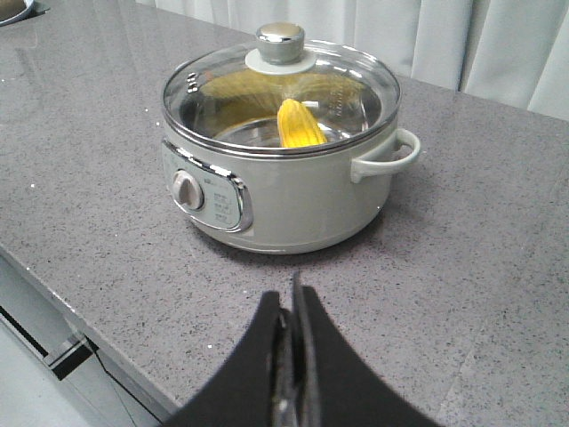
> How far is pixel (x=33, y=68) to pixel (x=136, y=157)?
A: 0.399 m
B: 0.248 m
A
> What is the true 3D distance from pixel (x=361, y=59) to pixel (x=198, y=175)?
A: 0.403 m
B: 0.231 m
B
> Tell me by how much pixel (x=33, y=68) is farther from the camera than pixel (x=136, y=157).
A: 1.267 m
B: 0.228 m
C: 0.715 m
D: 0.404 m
B
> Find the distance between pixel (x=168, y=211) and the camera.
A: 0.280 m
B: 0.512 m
B
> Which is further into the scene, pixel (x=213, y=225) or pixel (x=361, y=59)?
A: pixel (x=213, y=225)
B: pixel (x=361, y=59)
B
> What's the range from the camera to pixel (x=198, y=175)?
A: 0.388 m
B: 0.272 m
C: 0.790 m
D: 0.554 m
A
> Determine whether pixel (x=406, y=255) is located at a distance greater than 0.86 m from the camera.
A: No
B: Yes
A
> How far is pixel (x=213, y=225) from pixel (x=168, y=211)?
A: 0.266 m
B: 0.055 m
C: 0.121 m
C
